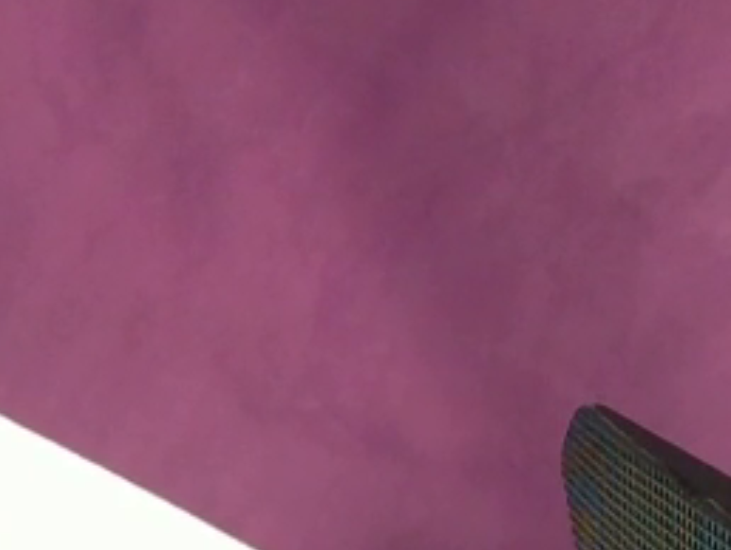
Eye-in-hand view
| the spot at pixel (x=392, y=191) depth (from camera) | 320 mm |
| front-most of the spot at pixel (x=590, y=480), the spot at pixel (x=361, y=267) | the spot at pixel (x=590, y=480) |
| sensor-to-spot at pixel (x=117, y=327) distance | 335 mm |
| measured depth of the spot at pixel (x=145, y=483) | 356 mm |
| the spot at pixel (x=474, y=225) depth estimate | 325 mm |
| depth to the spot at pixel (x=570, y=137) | 315 mm |
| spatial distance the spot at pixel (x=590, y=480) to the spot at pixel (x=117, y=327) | 220 mm |
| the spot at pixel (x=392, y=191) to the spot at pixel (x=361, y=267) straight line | 25 mm |
